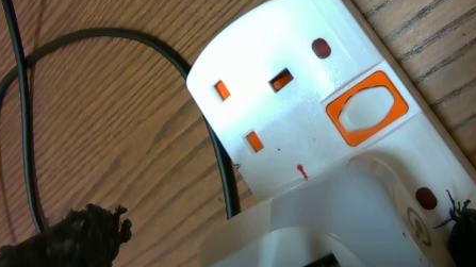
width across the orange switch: 1.5 centimeters
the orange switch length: 2.1 centimeters
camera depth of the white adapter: 8.1 centimeters
